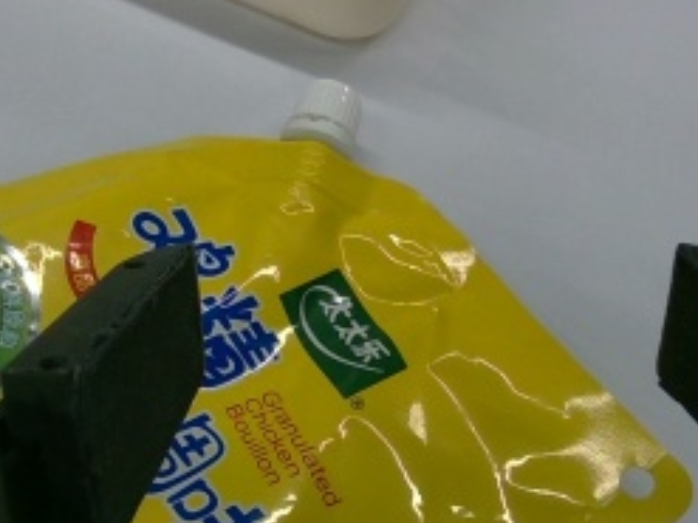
closest to lens, the white cap at (323, 114) or the pouch at (377, 366)	the pouch
sensor-to-point at (306, 482) distance	130 mm
sensor-to-point at (284, 439) distance	135 mm
3D distance between the pouch at (377, 366) and the white cap at (323, 114)	71 mm
closer to viewer the point at (238, 40) vs the point at (202, 148)	the point at (202, 148)
camera-to-point at (108, 162) distance	163 mm
the point at (368, 134) depth from viewpoint	198 mm
the point at (309, 445) depth from viewpoint	134 mm
